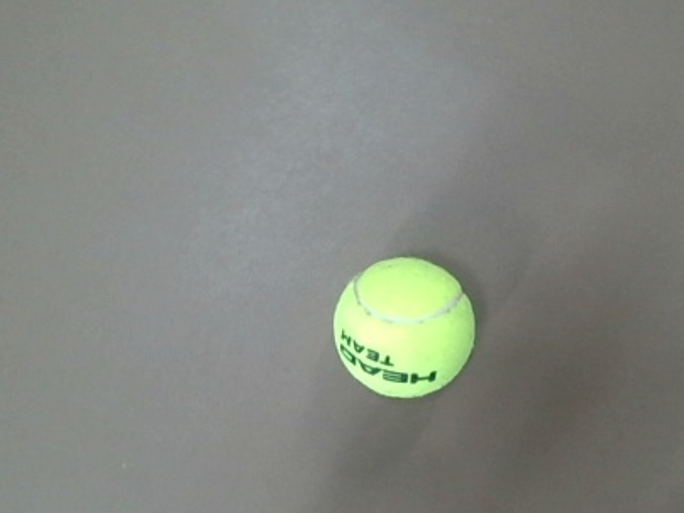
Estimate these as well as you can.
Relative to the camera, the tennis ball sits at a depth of 28.6 centimeters.
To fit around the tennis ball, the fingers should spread 6.4 centimeters.
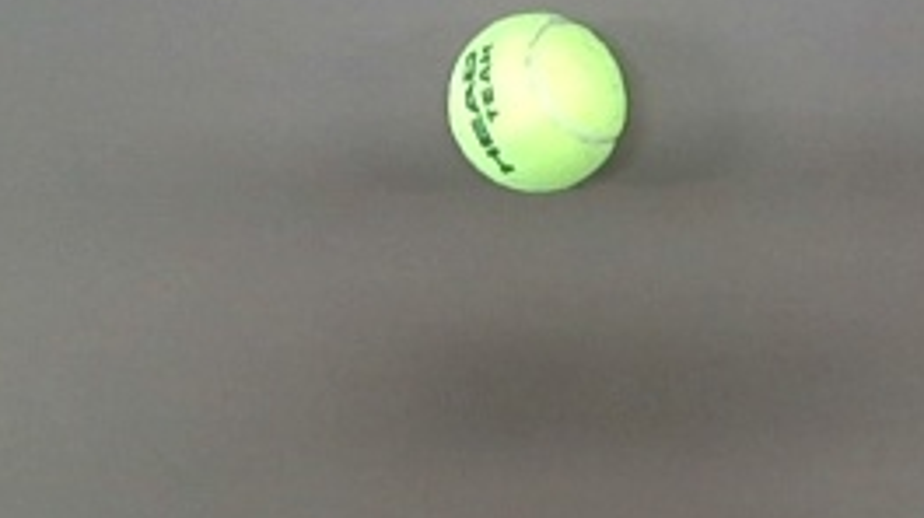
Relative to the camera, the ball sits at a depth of 48.5 centimeters.
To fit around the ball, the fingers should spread 6.6 centimeters.
